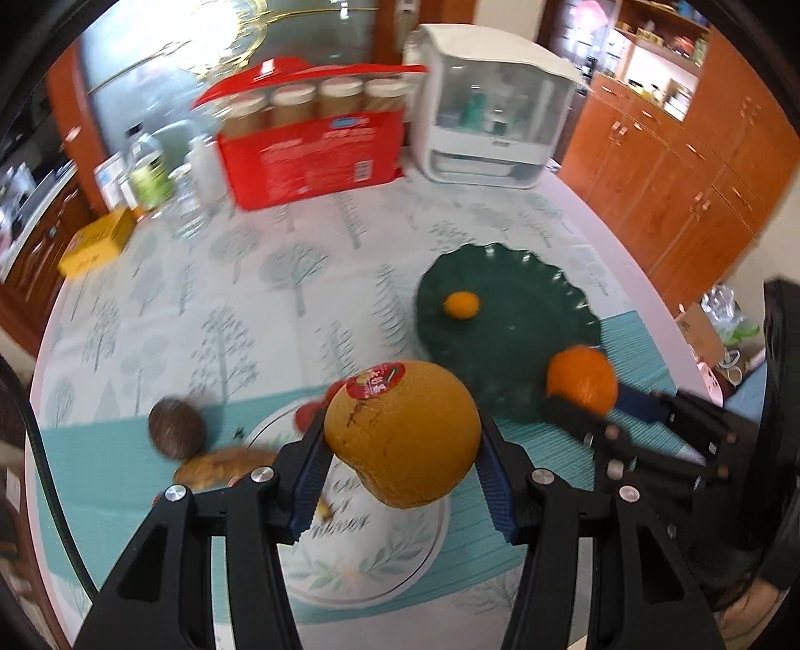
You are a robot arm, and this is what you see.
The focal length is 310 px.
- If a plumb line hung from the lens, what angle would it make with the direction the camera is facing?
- About 33°.
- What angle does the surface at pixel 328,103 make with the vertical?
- About 12°.
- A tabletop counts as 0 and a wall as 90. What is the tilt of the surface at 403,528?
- About 1°.
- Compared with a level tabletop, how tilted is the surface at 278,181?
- About 83°.
